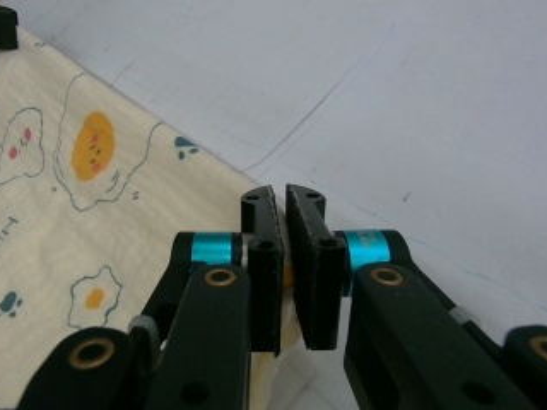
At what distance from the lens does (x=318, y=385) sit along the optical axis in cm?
11.5

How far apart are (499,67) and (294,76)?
0.087m

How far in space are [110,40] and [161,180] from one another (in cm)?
17.6

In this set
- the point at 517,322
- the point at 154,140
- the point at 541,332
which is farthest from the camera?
the point at 154,140

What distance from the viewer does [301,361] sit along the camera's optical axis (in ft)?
0.363

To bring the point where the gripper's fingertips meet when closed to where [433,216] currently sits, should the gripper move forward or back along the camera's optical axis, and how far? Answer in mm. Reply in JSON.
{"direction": "forward", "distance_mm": 21}

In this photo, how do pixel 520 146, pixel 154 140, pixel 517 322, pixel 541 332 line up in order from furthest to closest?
pixel 154 140, pixel 520 146, pixel 517 322, pixel 541 332

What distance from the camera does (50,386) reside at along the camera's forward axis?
46 mm

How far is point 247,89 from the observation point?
196mm

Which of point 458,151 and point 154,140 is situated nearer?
point 458,151

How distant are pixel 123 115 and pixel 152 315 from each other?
0.470 ft

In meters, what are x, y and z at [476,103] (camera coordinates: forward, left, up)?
(0.152, -0.079, 0.040)

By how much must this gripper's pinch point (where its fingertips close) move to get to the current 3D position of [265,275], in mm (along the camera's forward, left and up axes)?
(-35, 0, -8)

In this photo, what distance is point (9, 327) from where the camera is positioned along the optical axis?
6.29 inches

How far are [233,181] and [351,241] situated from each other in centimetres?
6.5

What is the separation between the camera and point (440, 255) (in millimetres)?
126

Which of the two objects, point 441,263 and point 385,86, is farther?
point 385,86

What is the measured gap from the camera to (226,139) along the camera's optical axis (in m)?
0.182

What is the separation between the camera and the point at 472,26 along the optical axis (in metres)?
0.173

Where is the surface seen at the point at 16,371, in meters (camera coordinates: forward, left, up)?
(0.143, 0.106, -0.069)

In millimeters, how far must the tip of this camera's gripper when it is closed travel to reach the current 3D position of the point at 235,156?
70

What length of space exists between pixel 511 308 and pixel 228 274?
0.089 meters

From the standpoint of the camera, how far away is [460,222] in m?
0.129

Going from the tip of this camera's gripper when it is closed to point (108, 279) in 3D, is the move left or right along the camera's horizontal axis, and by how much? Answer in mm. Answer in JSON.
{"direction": "left", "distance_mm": 73}

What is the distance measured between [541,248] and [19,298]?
210 mm

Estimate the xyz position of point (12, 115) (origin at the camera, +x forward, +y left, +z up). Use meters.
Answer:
(0.237, 0.177, 0.061)

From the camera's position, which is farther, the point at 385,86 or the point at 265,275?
the point at 385,86
